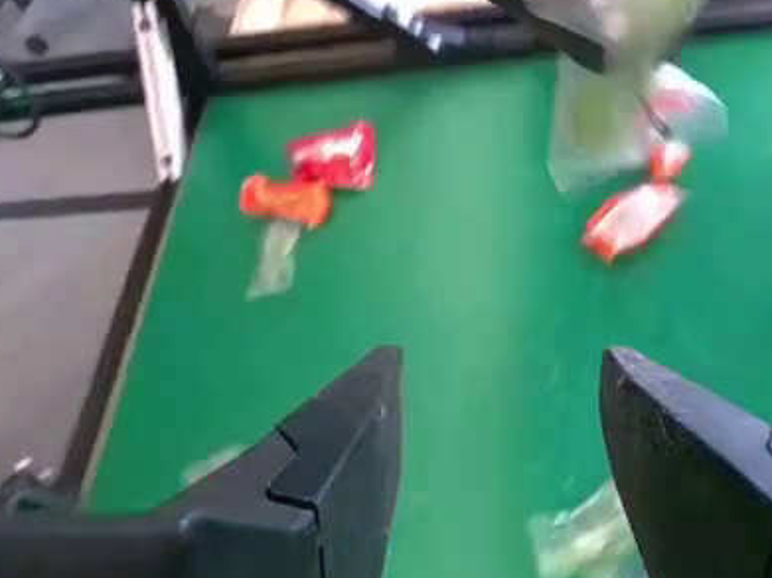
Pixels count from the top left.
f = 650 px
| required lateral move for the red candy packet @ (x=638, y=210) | right |
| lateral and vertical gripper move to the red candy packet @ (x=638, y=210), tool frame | right 119 mm, then down 64 mm |
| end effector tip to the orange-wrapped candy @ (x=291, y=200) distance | 434 mm |
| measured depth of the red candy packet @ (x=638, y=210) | 462 mm |
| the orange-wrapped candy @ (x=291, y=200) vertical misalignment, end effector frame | down 70 mm |
